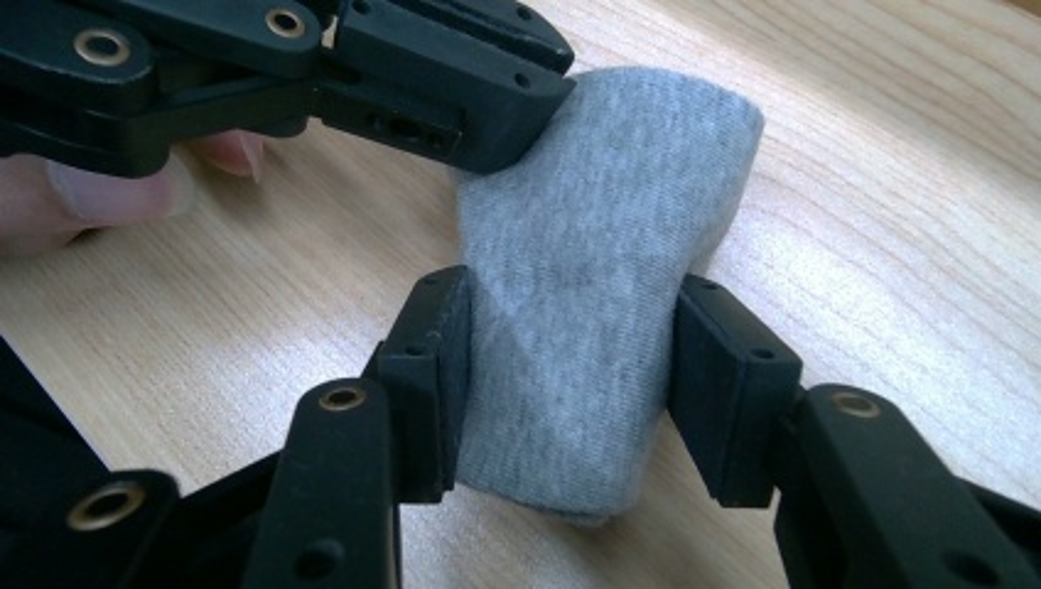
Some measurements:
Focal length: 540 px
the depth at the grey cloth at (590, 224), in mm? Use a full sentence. The distance between the lens and the grey cloth at (590, 224) is 82 mm.
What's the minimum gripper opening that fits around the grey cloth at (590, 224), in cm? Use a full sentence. From the image, the width of the grey cloth at (590, 224) is estimated at 3.7 cm.
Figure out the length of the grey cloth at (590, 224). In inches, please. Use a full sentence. Lengthwise, the grey cloth at (590, 224) comes in at around 2.7 in.
